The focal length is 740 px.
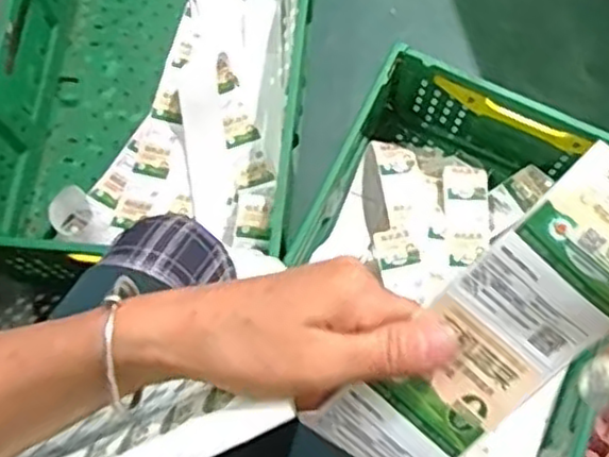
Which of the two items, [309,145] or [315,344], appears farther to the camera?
[309,145]

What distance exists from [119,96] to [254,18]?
24.4cm

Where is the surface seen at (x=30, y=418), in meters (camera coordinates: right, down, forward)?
(-0.117, 0.081, 0.332)

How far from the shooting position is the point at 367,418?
1.061 feet

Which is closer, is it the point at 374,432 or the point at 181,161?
the point at 374,432

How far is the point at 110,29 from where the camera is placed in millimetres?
1183

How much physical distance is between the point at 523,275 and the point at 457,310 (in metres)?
0.03

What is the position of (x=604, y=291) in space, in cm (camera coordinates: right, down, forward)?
(11.3, 2.4, 27.4)

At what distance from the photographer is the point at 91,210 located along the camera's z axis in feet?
3.47

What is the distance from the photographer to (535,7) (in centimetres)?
120.3

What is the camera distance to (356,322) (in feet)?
0.98

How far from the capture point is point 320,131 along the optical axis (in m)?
1.13

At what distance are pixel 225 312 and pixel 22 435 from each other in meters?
0.11

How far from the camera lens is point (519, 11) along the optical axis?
1.20 meters

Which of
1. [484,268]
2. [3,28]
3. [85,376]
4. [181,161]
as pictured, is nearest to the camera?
[484,268]

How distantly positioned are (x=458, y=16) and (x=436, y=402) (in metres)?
0.99

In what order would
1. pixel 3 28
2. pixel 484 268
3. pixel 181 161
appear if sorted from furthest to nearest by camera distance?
pixel 181 161, pixel 3 28, pixel 484 268

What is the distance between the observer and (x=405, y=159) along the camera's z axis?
1.05 m

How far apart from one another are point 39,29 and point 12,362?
87.7 cm

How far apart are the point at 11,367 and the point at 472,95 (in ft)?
2.56

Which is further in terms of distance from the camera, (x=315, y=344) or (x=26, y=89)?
(x=26, y=89)

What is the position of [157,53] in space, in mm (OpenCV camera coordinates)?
(-233, -279, 1177)

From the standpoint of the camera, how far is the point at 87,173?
112.2 centimetres
